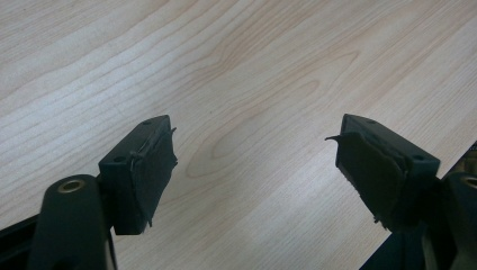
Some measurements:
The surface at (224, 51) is 0.0 cm above the tabletop.
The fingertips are 6.3 cm off the tabletop.
